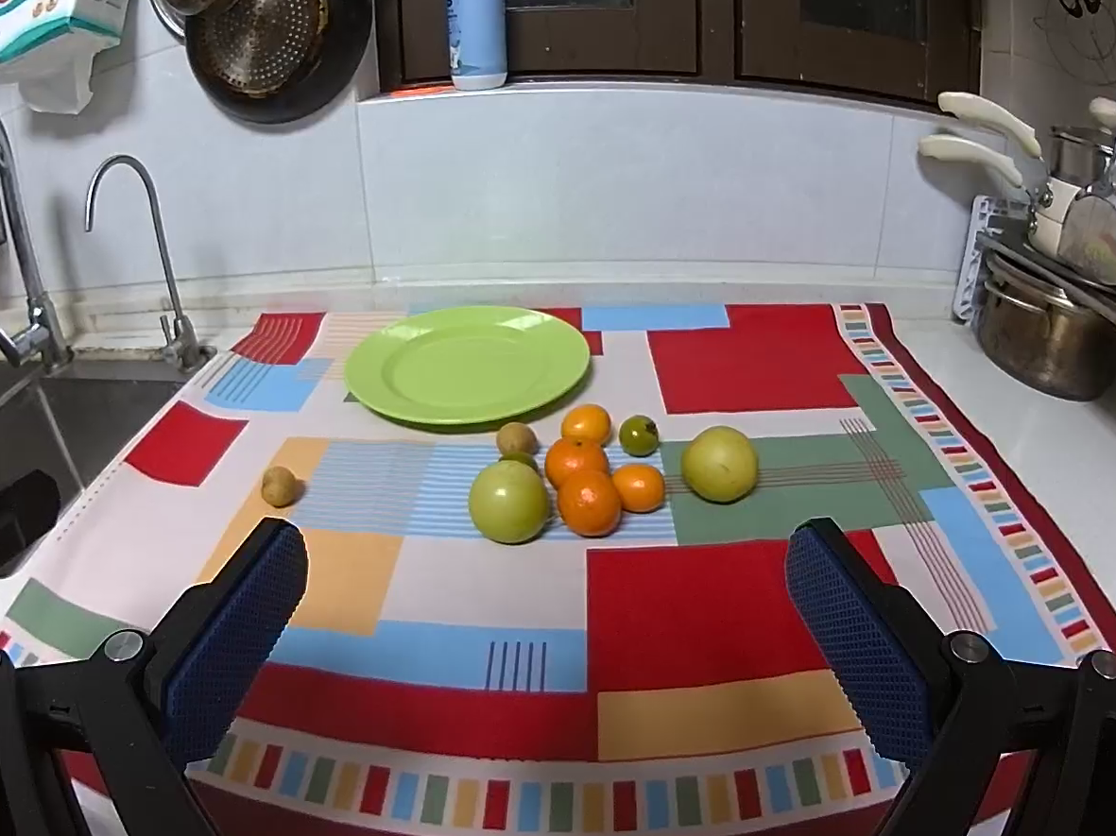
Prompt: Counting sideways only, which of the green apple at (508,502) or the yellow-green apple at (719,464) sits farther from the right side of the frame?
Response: The green apple

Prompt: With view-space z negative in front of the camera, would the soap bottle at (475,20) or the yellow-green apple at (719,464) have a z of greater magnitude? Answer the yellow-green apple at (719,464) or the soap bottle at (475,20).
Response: The soap bottle

